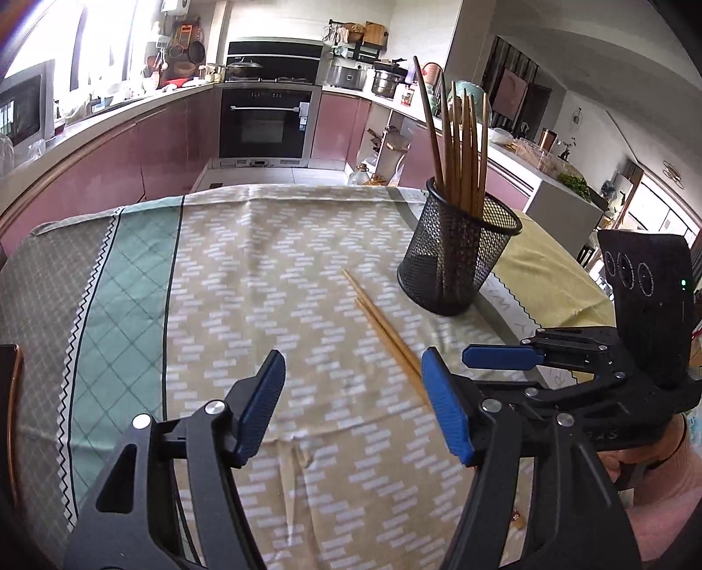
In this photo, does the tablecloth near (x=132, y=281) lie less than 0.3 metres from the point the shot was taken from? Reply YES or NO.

YES

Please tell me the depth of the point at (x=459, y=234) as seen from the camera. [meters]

0.185 metres

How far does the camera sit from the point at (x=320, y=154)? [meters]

2.235 metres

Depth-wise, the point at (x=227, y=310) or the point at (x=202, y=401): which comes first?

The point at (x=202, y=401)

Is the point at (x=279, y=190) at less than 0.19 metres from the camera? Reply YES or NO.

NO

